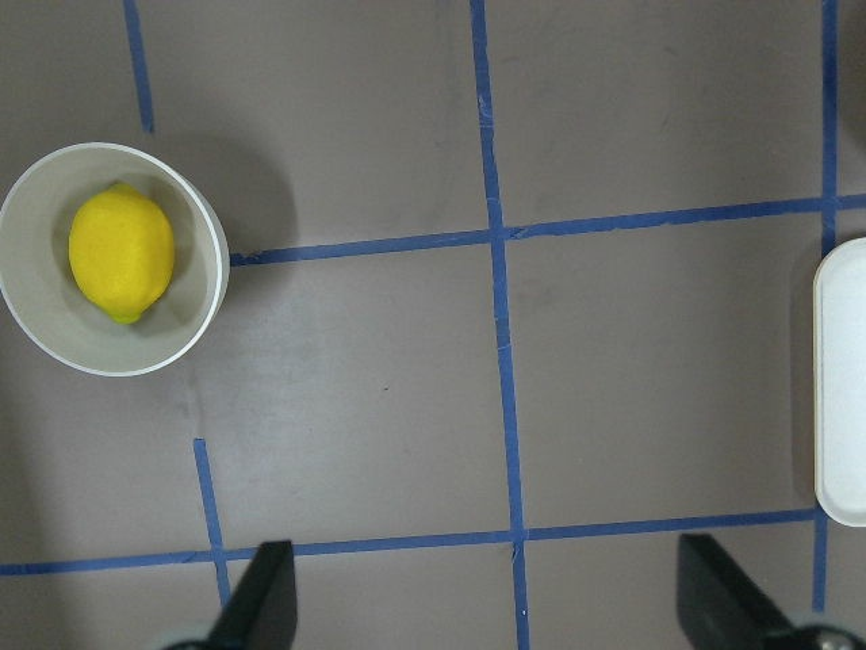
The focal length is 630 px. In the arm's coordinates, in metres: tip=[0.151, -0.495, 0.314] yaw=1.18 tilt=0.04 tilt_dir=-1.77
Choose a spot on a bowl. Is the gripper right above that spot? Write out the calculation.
Bowl: at (64, 324)
Going straight down, the gripper lands at: (470, 351)
Offset right in the picture ≈ -0.285 m
Offset up in the picture ≈ 0.032 m
Picture right, in the arm's axes = (cos(yaw), sin(yaw)) = (cos(1.18), sin(1.18)) = (0.381, 0.925)
Picture up, in the arm's axes = (-sin(yaw), cos(yaw)) = (-0.925, 0.381)
Move = offset right × picture right + offset up × picture up = -0.285 × (0.381, 0.925) + 0.032 × (-0.925, 0.381) = (-0.138, -0.251) m
New position = tip + move = (0.151, -0.495) + (-0.138, -0.251) = (0.013, -0.746) m
Distance to move = √((-0.138)² + (-0.251)²) = 0.286 m
Lined up (within 0.02 m)? 0.286 ≥ 0.02, so no
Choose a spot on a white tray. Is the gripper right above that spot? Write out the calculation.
White tray: at (840, 278)
Going straight down, the gripper lands at: (470, 351)
Offset right in the picture ≈ 0.266 m
Offset up in the picture ≈ 0.050 m
Picture right, in the arm's axes = (cos(yaw), sin(yaw)) = (cos(1.18), sin(1.18)) = (0.381, 0.925)
Picture up, in the arm's axes = (-sin(yaw), cos(yaw)) = (-0.925, 0.381)
Move = offset right × picture right + offset up × picture up = 0.266 × (0.381, 0.925) + 0.050 × (-0.925, 0.381) = (0.055, 0.265) m
New position = tip + move = (0.151, -0.495) + (0.055, 0.265) = (0.206, -0.230) m
Distance to move = √(0.055² + 0.265²) = 0.271 m
Lined up (within 0.02 m)? 0.271 ≥ 0.02, so no
